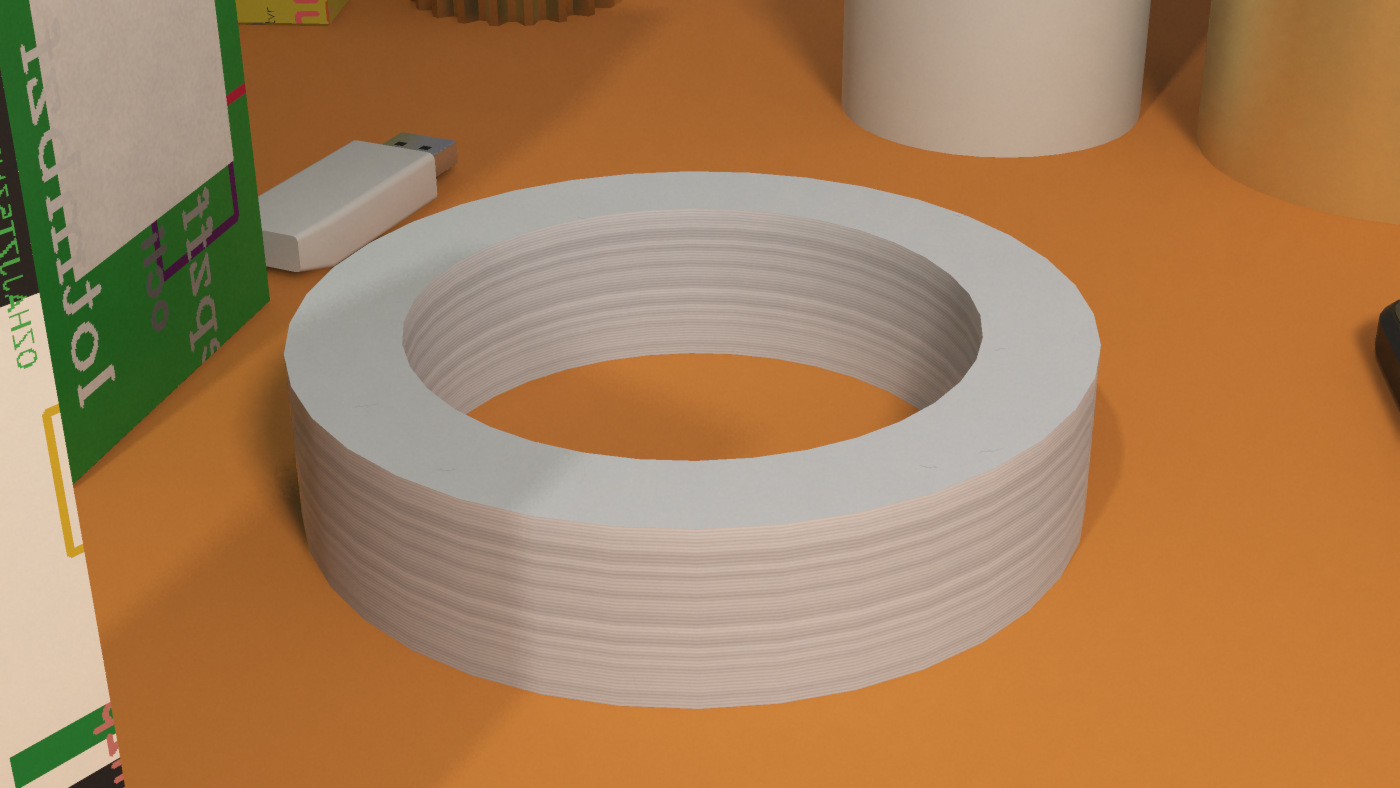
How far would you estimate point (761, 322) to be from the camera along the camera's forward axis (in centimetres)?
30.7

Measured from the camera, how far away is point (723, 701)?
0.231 meters

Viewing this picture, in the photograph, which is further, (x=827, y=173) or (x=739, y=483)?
(x=827, y=173)

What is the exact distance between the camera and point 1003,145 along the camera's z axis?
15.09 inches

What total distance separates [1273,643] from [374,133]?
22.1cm

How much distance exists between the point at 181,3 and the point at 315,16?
0.567ft

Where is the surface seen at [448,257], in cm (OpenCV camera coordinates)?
(-3.5, -1.9, 28.5)

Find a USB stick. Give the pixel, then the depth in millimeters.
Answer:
(350,199), 343 millimeters

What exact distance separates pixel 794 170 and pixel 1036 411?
5.70 inches

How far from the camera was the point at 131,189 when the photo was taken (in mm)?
281

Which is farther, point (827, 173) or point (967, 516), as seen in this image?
point (827, 173)

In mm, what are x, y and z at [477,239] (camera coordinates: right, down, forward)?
(-32, -22, 290)

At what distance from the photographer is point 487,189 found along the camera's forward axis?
37.2cm

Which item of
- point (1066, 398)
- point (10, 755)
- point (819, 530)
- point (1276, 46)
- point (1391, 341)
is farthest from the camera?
point (1276, 46)

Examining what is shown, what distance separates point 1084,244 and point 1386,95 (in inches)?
2.25

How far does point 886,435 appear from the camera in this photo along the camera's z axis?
0.238 metres

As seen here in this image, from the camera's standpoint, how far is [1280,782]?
0.717 ft

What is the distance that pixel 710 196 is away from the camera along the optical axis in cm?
30.4
